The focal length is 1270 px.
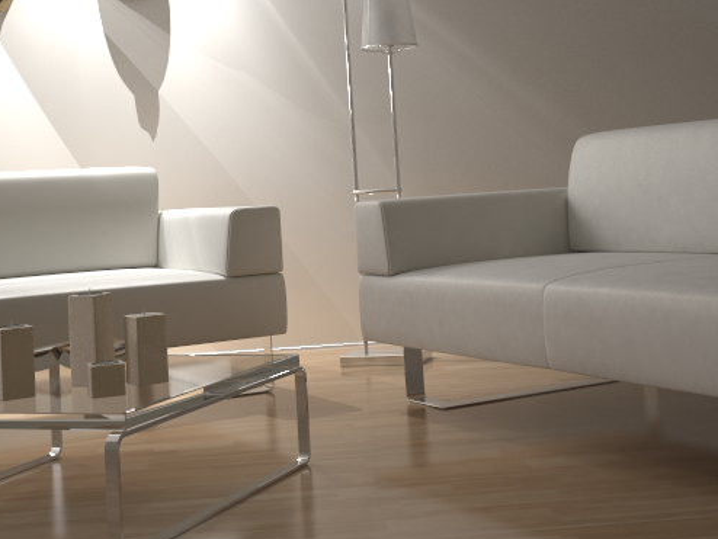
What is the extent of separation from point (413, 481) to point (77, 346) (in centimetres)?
75

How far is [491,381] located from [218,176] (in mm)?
1589

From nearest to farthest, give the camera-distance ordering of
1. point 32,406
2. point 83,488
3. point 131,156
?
point 32,406 → point 83,488 → point 131,156

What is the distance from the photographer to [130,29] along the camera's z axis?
500cm

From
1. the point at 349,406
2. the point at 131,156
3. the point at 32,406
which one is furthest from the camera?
the point at 131,156

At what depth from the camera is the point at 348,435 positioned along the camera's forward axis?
3.30 metres

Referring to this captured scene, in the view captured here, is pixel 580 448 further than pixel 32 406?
Yes

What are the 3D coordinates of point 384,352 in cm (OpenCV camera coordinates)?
(9, 28, 458)

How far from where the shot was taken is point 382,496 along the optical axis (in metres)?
2.65

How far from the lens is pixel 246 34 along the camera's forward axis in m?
5.03

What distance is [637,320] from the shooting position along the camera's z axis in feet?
8.52

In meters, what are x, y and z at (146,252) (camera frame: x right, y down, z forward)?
(-0.72, -0.06, 4.35)

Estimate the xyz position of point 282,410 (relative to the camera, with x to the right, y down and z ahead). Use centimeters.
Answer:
(-22, 39, 373)

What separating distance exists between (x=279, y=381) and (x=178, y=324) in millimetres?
611

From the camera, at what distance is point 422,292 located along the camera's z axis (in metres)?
3.34

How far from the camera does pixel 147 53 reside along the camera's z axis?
5013 millimetres

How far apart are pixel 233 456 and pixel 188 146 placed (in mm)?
2166

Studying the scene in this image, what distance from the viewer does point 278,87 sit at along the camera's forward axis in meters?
5.05

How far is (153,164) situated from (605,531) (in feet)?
10.3

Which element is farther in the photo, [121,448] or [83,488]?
[121,448]

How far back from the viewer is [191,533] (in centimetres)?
245

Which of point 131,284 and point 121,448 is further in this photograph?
point 131,284

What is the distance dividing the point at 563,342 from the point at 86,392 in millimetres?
1016
